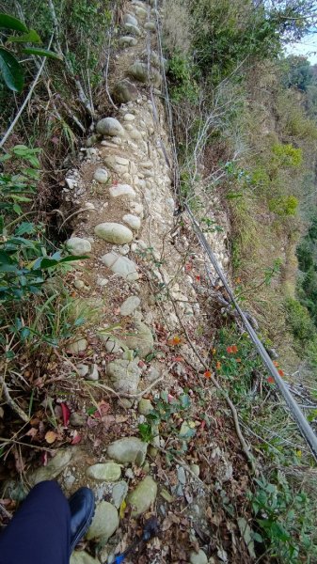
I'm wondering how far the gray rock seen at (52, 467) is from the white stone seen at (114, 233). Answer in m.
1.49 m
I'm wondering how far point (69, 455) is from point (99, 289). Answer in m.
0.99 m
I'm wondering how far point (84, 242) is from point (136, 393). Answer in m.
1.07 m
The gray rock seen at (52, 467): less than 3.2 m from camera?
Yes
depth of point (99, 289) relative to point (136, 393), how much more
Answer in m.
0.32 m
